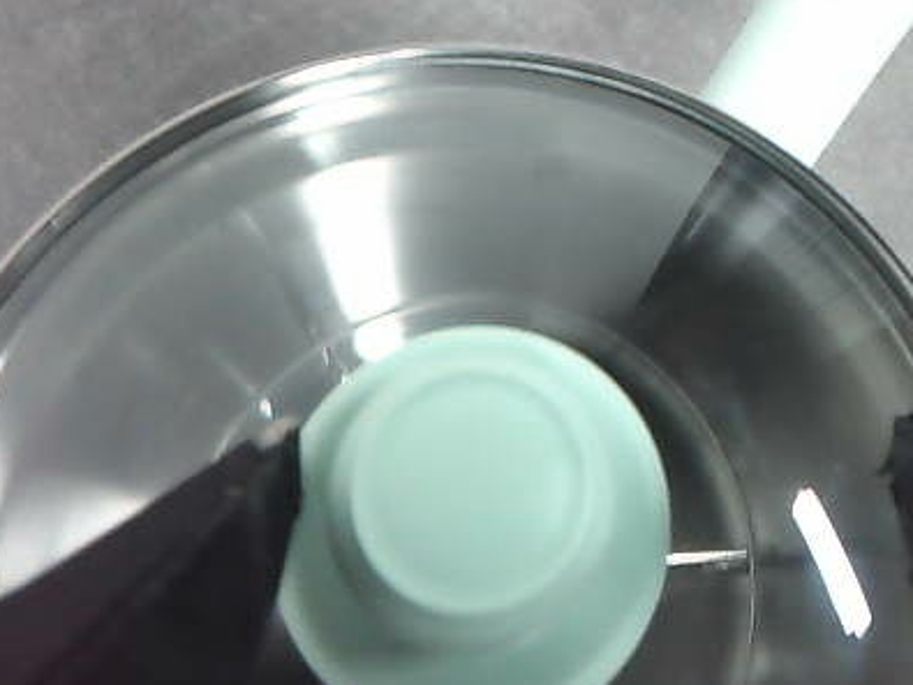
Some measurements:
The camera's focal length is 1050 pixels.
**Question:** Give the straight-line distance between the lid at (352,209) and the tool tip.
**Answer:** about 0.074 meters

